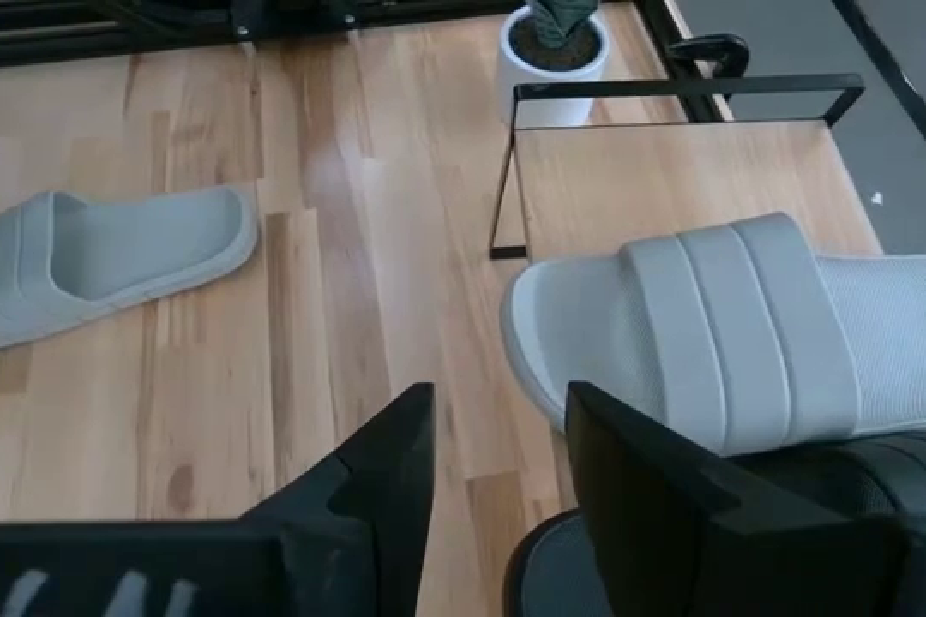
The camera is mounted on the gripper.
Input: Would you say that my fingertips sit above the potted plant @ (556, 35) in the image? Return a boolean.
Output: False.
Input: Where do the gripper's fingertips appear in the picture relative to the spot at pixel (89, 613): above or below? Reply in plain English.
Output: In the picture, the gripper's fingertips are above the spot at pixel (89, 613).
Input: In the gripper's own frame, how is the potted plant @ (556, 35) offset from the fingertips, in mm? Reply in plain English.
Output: You'd move 74 millimetres right, 109 millimetres up and 421 millimetres forward.
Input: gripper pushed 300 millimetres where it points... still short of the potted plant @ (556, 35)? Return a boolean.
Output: true
